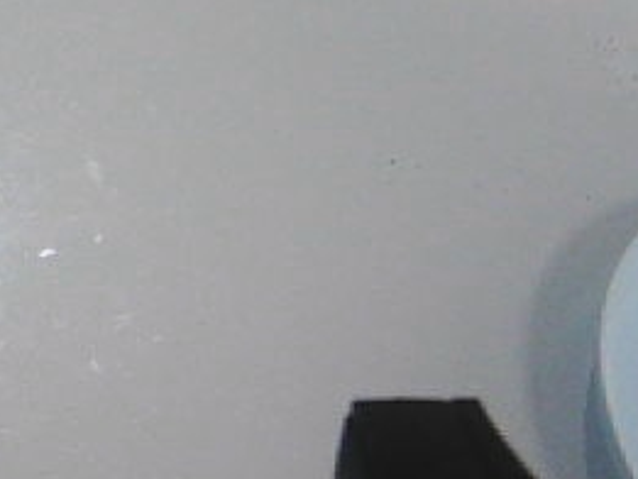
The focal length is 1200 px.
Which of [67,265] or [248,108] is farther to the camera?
[248,108]

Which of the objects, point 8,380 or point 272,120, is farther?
point 272,120

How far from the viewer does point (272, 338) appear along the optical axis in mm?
404

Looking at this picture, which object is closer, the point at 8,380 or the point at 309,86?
the point at 8,380

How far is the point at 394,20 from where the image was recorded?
19.45 inches

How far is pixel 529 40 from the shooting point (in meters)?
0.507

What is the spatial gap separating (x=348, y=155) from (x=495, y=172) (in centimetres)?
5.7

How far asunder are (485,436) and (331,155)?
13.54 inches

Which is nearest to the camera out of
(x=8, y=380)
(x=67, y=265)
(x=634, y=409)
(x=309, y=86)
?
(x=8, y=380)

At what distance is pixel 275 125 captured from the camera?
451mm

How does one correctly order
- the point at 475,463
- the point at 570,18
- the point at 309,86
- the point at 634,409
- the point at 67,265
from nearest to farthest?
the point at 475,463, the point at 67,265, the point at 634,409, the point at 309,86, the point at 570,18

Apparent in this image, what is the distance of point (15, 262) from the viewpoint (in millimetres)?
391

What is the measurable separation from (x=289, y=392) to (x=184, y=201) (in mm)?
78

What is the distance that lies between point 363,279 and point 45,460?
0.424 ft

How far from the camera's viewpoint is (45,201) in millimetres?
406

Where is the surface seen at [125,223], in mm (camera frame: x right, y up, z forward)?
(-66, 5, 411)

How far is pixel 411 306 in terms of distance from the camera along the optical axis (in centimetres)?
42.5

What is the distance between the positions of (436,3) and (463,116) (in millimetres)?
57

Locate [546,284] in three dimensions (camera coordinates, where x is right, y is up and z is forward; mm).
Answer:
(79, -16, 445)

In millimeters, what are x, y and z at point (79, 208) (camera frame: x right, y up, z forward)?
(-83, 10, 409)

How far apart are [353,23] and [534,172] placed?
0.092 meters

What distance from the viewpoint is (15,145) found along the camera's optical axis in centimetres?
41.5

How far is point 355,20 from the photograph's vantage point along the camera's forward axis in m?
0.489
